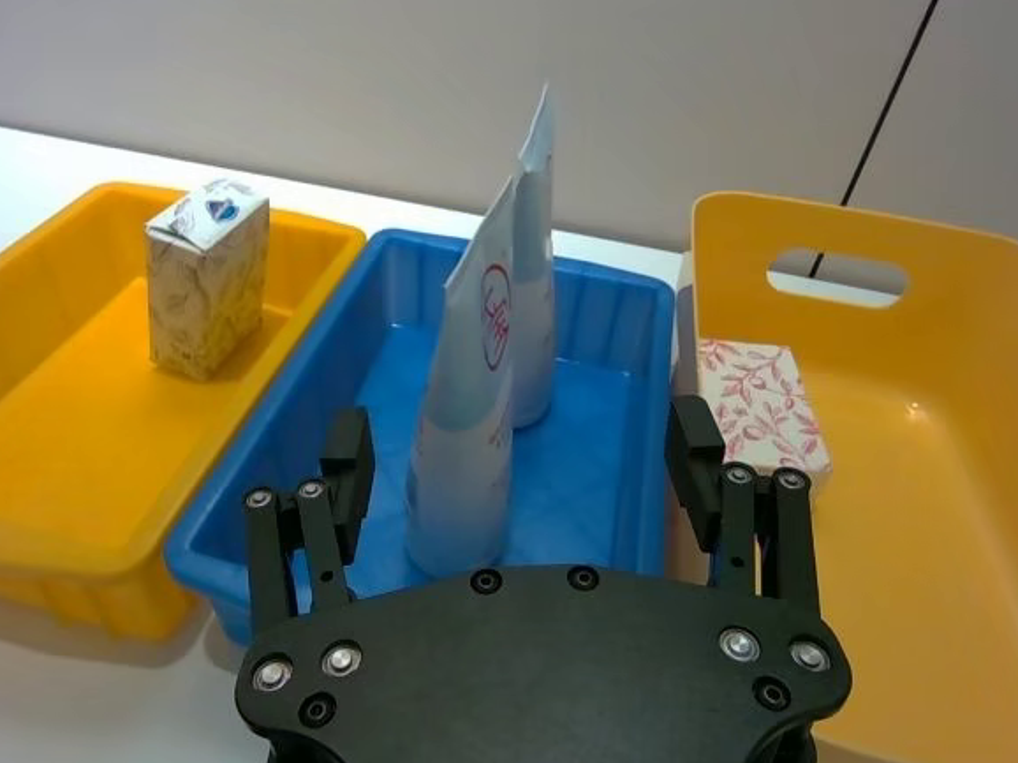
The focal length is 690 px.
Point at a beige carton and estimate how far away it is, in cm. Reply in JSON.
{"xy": [205, 275], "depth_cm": 34.2}
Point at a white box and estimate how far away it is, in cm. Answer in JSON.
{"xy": [759, 407], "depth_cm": 38.2}
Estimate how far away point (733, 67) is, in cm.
47.8
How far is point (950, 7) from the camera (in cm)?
43.2
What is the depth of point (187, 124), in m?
0.587
